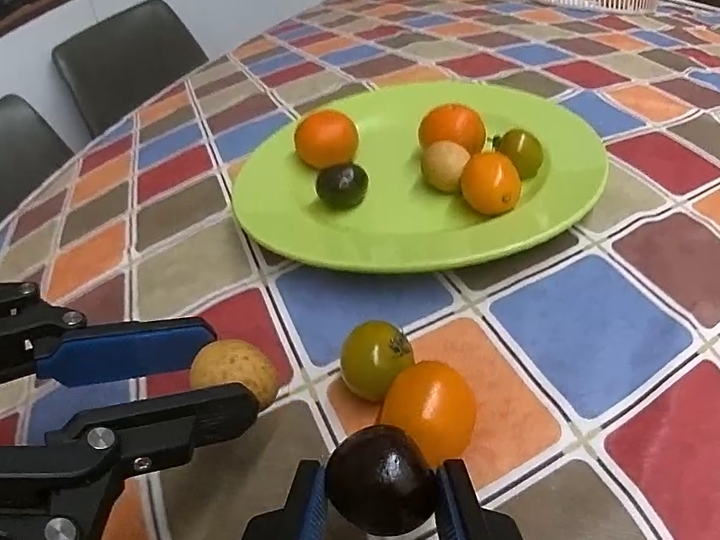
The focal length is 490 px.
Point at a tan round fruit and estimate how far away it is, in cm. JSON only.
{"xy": [234, 369], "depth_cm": 13.8}
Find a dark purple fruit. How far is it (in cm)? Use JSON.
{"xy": [383, 481], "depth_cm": 10.9}
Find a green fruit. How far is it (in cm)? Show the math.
Pixel: (375, 359)
Edges: (348, 388), (398, 327)
Size in the image = sqrt((398 - 348)^2 + (388 - 327)^2) = 79 px
True size ≈ 2.8 cm
Distance from the camera = focal length * true size / size in the image = 490 * 2.8 / 79 = 17.4 cm
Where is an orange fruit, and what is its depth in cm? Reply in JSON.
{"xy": [430, 410], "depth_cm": 14.3}
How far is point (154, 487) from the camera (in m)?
0.169
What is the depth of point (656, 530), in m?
0.129
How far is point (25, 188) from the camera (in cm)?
66.1
